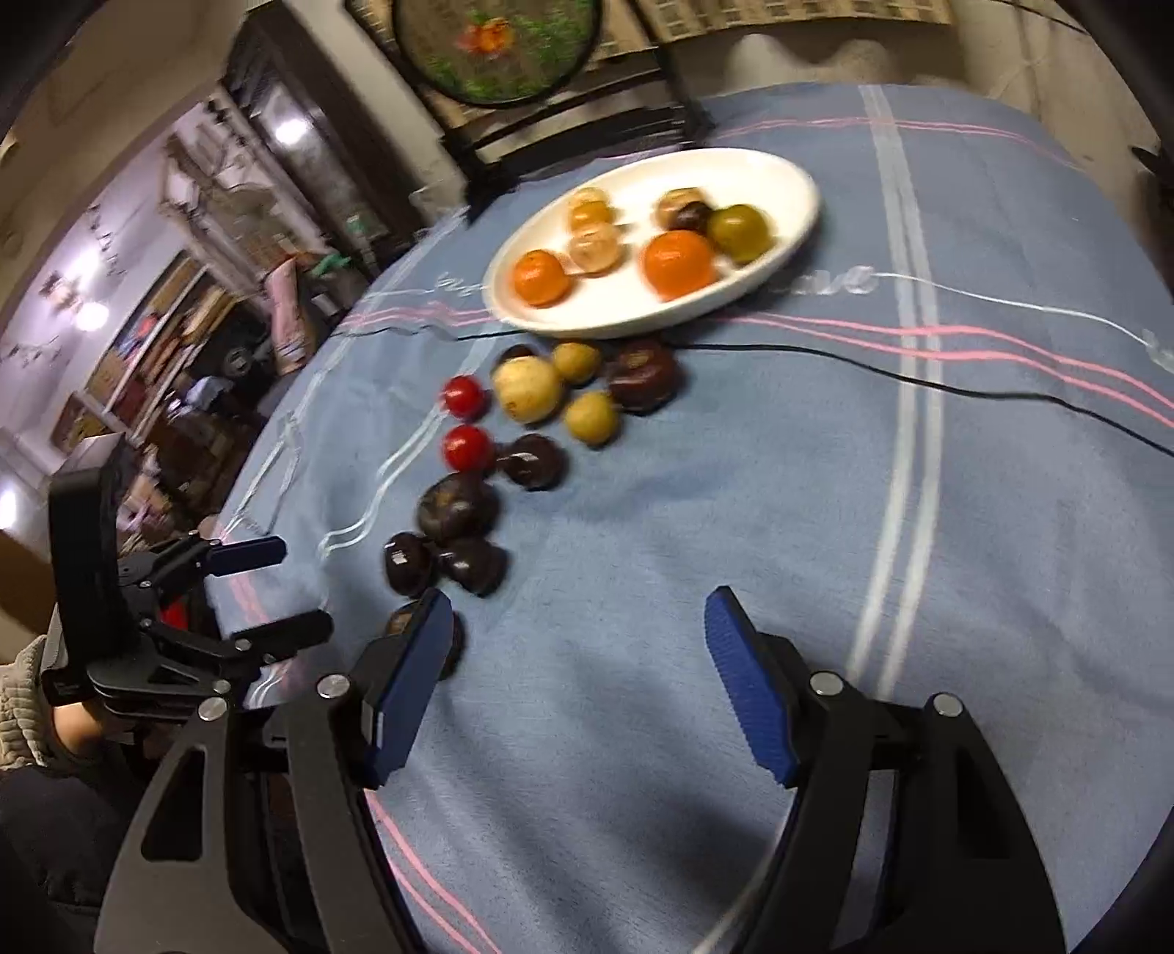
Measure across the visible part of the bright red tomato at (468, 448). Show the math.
Real size ≈ 3.0 cm
Edges: (442, 448), (494, 448)
Apparent size = 494 − 442 = 52 px
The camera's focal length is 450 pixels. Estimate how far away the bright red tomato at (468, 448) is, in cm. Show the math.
Distance from the camera = focal length × real size ÷ apparent size = 450 × 3.0 ÷ 52 = 26.0 cm
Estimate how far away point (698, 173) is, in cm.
32.5
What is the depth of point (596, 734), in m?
0.152
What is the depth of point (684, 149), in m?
0.382
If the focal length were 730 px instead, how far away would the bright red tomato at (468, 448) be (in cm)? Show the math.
Distance from the camera = focal length × real size ÷ apparent size = 730 × 3.0 ÷ 52 = 42.1 cm
